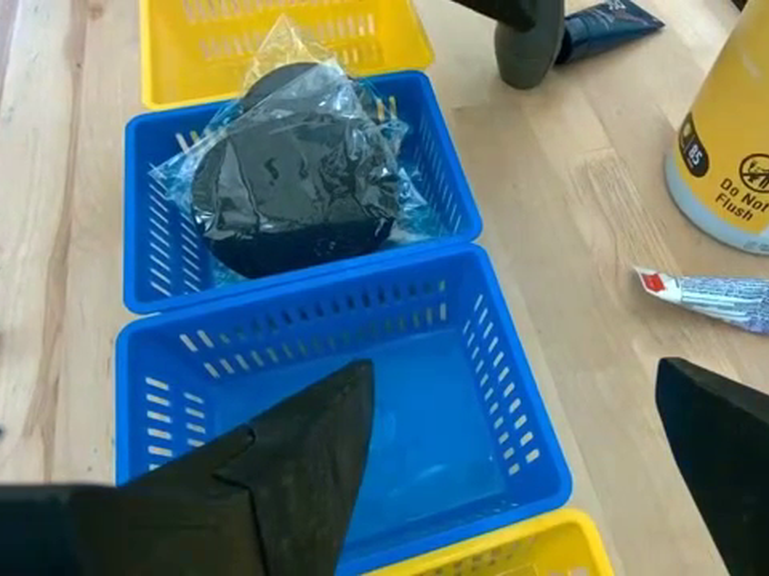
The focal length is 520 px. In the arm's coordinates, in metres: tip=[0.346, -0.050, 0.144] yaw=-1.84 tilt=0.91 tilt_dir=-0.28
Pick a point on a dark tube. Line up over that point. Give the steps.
Dark tube: pixel (609, 24)
Going straight down, the gripper lands at: (481, 497)
Error right in the picture: about 0.095 m
Error up in the picture: about 0.317 m
Picture right, in the arm's axes = (cos(yaw), sin(yaw)) = (cos(-1.84), sin(-1.84)) = (-0.266, -0.964)
Picture up, in the arm's axes = (-sin(yaw), cos(yaw)) = (0.964, -0.266)
Move = error right * picture right + error up * picture up = 0.095 * (-0.266, -0.964) + 0.317 * (0.964, -0.266) = (0.280, -0.176) m
Target = tip + move = (0.346, -0.050) + (0.280, -0.176) = (0.626, -0.226) m
Length of the move = sqrt(0.280^2 + (-0.176)^2) = 0.331 m
Lined up before moving (within 0.02 m)? 0.331 >= 0.02, so no
